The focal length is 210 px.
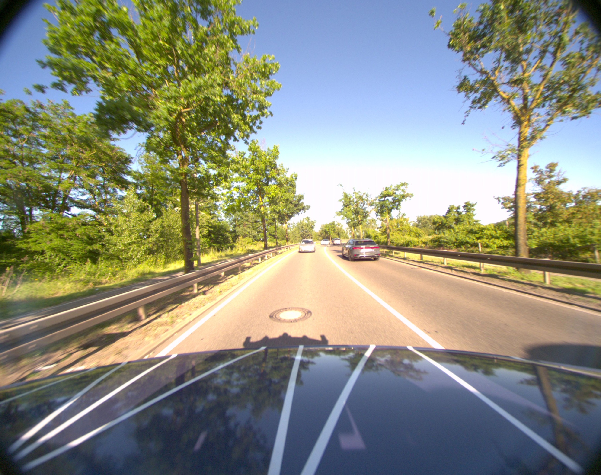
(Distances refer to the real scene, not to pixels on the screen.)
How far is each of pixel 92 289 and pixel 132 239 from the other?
13.8 ft

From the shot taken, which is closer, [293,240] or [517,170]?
[517,170]

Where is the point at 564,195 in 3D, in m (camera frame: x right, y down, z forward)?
(13.64, -2.27, 10.94)

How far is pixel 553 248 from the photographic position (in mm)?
9211

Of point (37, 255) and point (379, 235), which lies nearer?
point (37, 255)

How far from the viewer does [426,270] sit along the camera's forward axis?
9497 mm

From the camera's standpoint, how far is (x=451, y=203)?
80.8ft

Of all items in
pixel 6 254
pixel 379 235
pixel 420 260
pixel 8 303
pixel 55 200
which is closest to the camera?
pixel 8 303

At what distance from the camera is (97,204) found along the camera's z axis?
20109mm

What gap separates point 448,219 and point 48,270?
3101cm

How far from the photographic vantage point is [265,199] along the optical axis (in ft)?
61.3

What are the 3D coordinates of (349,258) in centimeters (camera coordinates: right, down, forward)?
(310, 118, 1360)

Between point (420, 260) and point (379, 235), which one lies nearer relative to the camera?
point (420, 260)

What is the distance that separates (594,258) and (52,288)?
1943cm

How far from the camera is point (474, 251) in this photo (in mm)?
12631

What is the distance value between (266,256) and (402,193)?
12.1m

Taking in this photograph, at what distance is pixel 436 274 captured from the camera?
8.59m

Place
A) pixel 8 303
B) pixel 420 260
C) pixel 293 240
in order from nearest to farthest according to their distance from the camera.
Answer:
pixel 8 303, pixel 420 260, pixel 293 240

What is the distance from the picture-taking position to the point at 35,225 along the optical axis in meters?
11.3

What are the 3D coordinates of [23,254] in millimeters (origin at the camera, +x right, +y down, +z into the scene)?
(-17512, 903, 13314)

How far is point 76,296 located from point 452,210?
3054 cm

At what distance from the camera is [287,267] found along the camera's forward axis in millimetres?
12295

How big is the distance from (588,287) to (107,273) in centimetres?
1625
